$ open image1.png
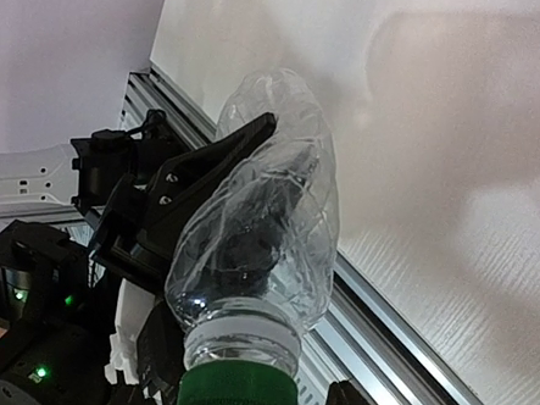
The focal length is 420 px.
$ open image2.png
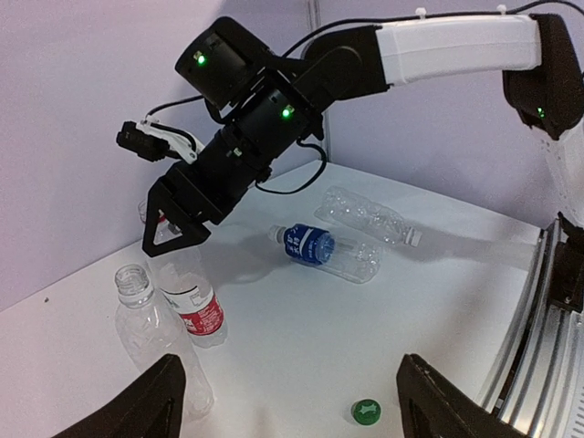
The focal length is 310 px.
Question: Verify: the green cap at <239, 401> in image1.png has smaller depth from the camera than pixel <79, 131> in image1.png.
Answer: Yes

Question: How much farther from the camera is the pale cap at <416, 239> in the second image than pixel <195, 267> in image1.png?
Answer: 442 millimetres

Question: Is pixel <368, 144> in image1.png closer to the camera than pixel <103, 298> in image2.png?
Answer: Yes

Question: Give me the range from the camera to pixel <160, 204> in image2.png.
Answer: Approx. 254 millimetres

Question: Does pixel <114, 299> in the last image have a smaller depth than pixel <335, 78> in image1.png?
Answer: No

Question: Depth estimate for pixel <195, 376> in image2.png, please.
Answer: Approx. 281 millimetres

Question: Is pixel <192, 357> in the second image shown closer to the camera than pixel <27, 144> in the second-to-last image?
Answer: Yes

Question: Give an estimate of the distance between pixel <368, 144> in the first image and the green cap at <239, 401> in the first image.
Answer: Approx. 269 millimetres

